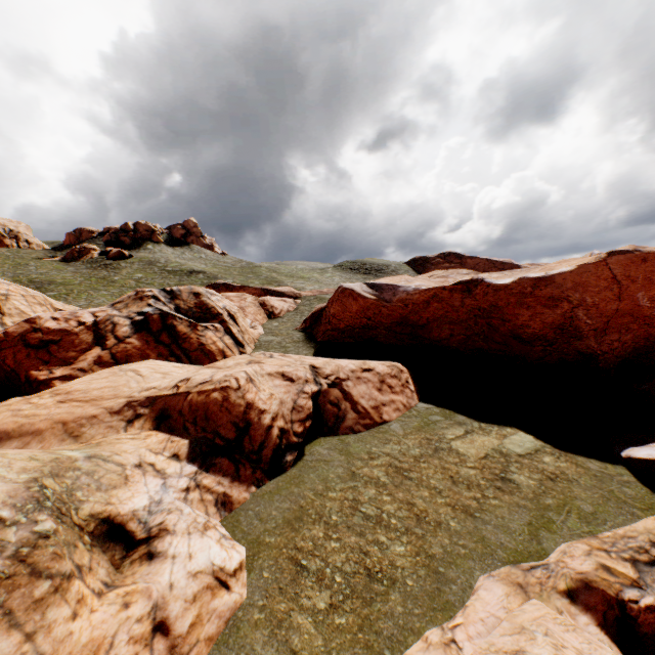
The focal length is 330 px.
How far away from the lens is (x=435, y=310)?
26.8m

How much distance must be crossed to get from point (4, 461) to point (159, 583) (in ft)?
16.4

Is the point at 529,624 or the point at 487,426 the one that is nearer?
the point at 529,624

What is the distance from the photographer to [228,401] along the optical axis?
13969mm

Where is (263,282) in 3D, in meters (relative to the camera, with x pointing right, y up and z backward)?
(-10.94, 7.62, -56.03)

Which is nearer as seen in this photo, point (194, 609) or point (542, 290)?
point (194, 609)

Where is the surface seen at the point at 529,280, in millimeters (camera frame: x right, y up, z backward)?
(14051, 3237, -22766)

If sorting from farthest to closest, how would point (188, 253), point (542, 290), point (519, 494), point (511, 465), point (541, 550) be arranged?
point (188, 253)
point (542, 290)
point (511, 465)
point (519, 494)
point (541, 550)

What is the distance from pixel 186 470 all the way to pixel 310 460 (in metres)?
5.23

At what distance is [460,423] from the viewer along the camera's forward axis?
723 inches

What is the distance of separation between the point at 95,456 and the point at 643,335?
32.6 metres

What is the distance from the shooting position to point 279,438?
46.7ft

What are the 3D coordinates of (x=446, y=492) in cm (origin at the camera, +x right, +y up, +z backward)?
(489, -678, -1343)

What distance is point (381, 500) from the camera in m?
12.8

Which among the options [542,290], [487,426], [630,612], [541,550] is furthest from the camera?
[542,290]

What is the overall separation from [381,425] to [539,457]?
762 centimetres

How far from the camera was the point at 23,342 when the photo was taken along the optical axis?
62.4 ft

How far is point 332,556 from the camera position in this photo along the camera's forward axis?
1048 centimetres

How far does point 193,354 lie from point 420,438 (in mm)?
16038

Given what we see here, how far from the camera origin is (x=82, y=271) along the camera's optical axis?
2114 inches

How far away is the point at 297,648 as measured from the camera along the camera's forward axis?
321 inches

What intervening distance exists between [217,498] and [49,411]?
934 centimetres

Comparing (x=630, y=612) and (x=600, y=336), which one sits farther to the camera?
(x=600, y=336)
